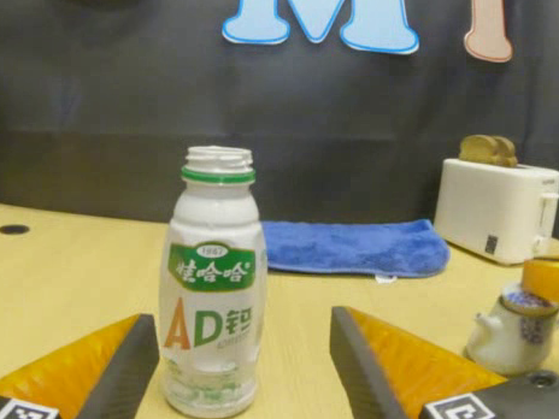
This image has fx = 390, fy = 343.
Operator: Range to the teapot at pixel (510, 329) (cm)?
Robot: about 25.2 cm
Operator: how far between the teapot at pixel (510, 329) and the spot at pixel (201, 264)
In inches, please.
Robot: about 9.5 in
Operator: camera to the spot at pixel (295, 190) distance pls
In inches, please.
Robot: about 27.9 in
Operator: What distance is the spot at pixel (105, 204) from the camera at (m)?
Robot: about 0.681 m
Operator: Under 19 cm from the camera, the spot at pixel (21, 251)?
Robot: no
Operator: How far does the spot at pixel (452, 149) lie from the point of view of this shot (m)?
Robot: about 0.734 m
